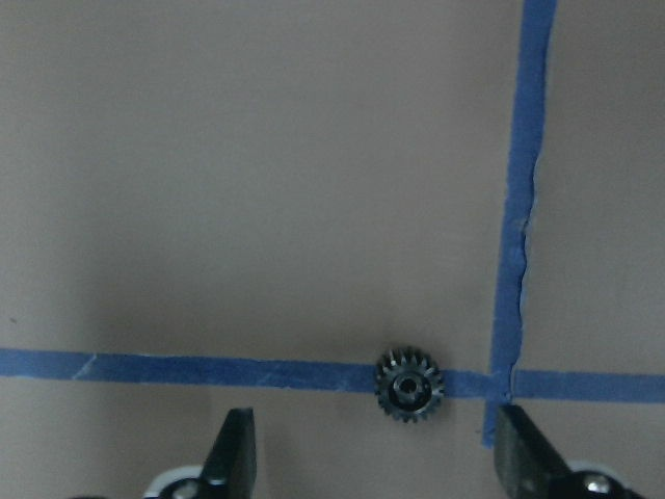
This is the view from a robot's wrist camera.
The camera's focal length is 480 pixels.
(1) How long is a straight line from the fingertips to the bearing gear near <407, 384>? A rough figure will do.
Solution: It's 2 centimeters.
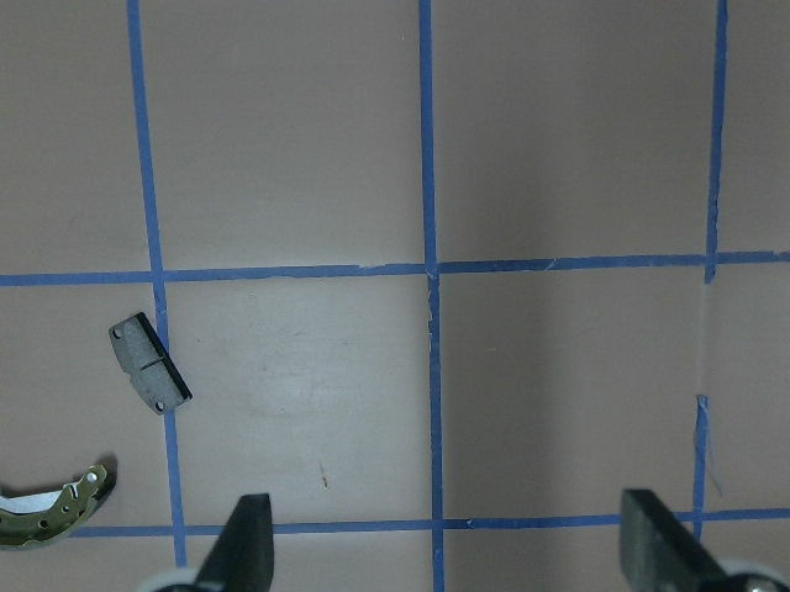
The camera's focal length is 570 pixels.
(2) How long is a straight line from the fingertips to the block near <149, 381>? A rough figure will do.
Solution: It's 42 centimeters.
